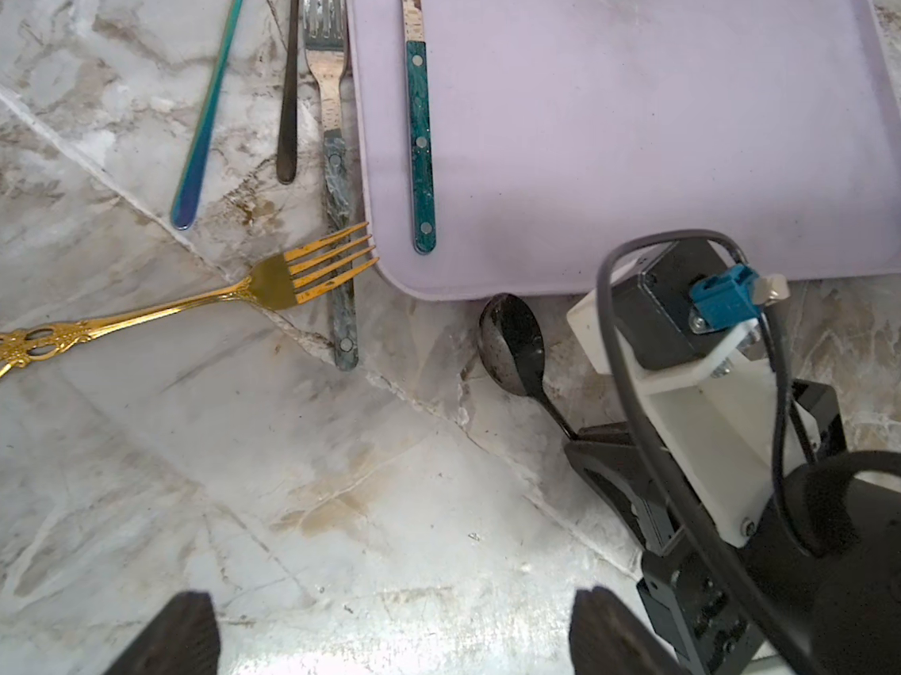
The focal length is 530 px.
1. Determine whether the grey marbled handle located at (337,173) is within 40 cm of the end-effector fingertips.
yes
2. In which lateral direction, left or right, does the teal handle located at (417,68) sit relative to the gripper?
right
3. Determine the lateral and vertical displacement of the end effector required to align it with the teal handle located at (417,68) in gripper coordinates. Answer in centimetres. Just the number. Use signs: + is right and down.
[1, -7]
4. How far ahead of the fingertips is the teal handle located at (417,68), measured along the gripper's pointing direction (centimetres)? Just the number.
26
